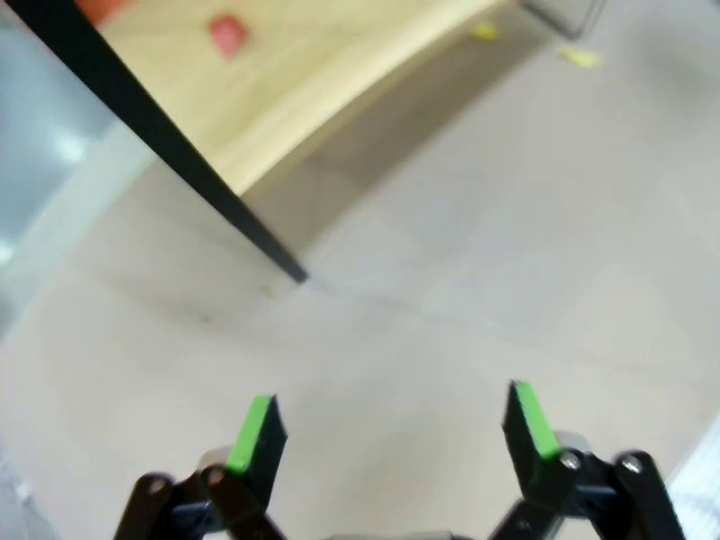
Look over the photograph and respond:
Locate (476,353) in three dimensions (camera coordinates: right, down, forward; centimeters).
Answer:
(8.8, 5.1, 31.9)

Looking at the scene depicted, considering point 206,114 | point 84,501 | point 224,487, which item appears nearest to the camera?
point 224,487

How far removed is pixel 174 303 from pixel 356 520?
242mm

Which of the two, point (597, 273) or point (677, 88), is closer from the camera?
point (597, 273)

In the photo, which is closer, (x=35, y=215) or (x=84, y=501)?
(x=84, y=501)

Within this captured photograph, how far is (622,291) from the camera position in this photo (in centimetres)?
32.4

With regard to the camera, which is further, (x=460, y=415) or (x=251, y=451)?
(x=460, y=415)

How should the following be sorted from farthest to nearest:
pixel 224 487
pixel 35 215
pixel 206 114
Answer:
pixel 35 215 → pixel 206 114 → pixel 224 487

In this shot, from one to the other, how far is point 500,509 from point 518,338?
0.480ft

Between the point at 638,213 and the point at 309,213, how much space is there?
12.54 inches

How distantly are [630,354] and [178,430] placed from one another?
1.337ft

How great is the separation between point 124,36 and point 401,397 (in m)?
0.343

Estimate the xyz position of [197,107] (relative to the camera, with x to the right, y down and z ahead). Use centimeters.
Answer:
(-9.1, -9.7, 18.8)

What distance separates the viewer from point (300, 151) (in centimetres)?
18.6

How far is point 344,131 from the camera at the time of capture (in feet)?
1.188

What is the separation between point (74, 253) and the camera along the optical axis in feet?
1.134

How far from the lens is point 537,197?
1.120ft

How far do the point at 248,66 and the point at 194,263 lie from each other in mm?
199

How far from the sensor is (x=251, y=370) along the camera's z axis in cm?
32.1

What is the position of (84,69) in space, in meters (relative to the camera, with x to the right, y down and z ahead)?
(-0.080, -0.062, 0.082)

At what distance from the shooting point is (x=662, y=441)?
297 millimetres

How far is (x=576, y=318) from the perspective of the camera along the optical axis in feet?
1.053

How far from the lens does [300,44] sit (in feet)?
0.629
